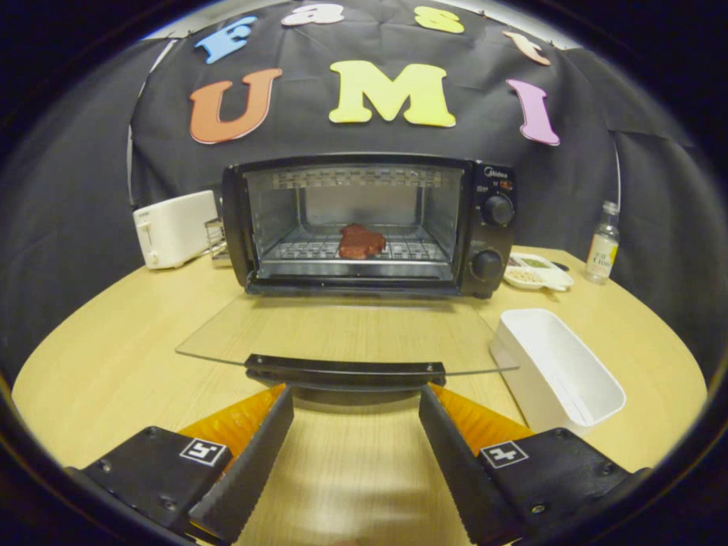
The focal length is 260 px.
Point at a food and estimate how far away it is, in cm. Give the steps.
Location: (363, 243)
Endpoints: (341, 240), (385, 244)
Span in the image = √((385 − 341)² + (244 − 240)²) = 44 px
Real span ≈ 5.9 cm
Distance from the camera = focal length × real span ÷ span in the image = 260 × 5.9 ÷ 44 = 34.9 cm
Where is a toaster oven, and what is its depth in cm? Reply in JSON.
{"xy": [310, 199], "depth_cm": 45.2}
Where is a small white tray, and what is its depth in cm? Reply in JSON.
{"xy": [532, 273], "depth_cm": 38.2}
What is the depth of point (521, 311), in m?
0.21
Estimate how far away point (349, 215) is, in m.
0.47
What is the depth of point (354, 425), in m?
0.16
